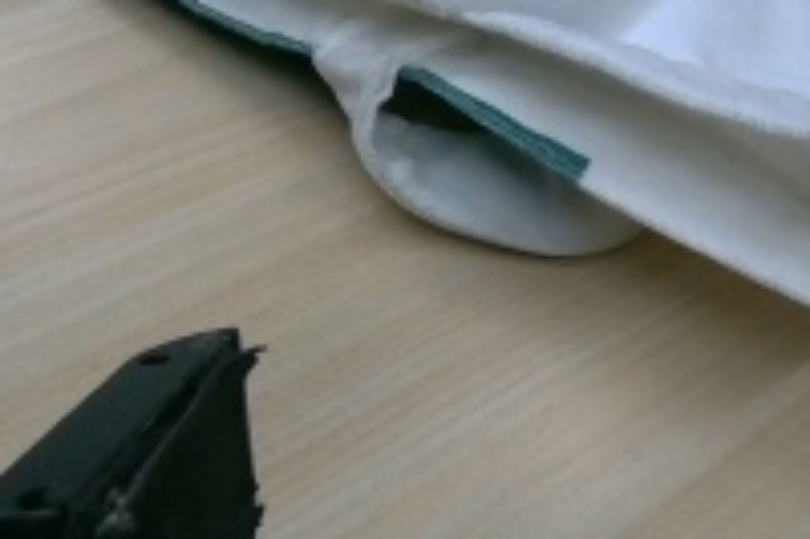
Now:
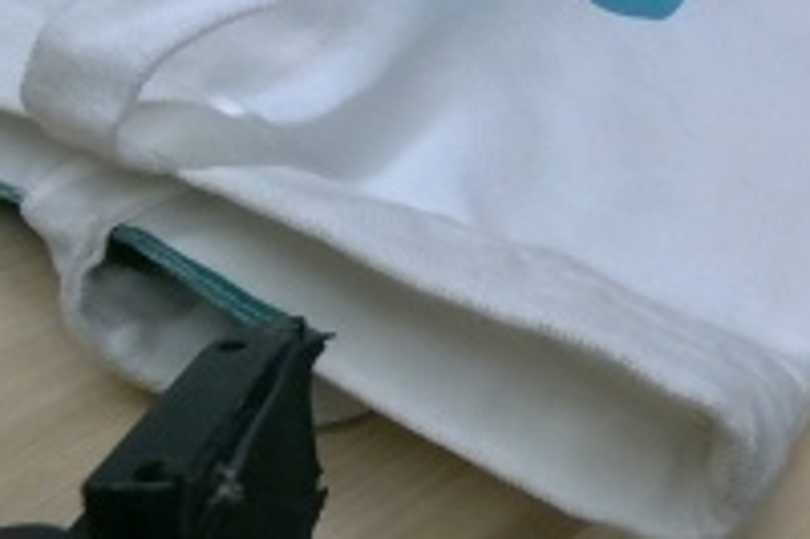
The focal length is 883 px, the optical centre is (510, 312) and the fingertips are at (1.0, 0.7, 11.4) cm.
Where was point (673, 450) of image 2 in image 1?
out of view
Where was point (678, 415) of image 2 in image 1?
out of view
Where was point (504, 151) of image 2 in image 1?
[733, 19]
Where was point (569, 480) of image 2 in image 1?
out of view
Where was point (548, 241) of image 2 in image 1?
[787, 86]
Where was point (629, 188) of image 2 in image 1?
out of view
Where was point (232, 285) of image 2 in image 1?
[506, 116]
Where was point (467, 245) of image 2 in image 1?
[718, 82]
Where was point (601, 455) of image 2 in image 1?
out of view
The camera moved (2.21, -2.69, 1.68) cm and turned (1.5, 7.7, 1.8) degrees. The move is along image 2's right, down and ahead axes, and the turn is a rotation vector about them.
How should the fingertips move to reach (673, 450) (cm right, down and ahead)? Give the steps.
In image 1: out of view, so can't triangulate
Depth by eye ≈ 13.5 cm
Right of the camera = (x - centre x) * depth / focal length = (673 - 510) * 13.5 / 883 = 2.5 cm
Down from the camera = (y - centre y) * depth / focal length = (450 - 312) * 13.5 / 883 = 2.1 cm
From the fingertips = (right, down, depth) - fingertips = (2.5, 2.1, 13.5) - (1.0, 0.7, 11.4) = (1.5, 1.4, 2.1) cm
Between the fingers? no
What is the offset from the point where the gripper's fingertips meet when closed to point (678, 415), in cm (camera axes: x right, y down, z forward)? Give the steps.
In image 1: out of view, so can't triangulate
Depth by eye ≈ 13.4 cm
Right of the camera = (x - centre x) * depth / focal length = (678 - 510) * 13.4 / 883 = 2.5 cm
Down from the camera = (y - centre y) * depth / focal length = (415 - 312) * 13.4 / 883 = 1.6 cm
From the fingertips = (right, down, depth) - fingertips = (2.5, 1.6, 13.4) - (1.0, 0.7, 11.4) = (1.5, 0.9, 2.0) cm
Between the fingers? no
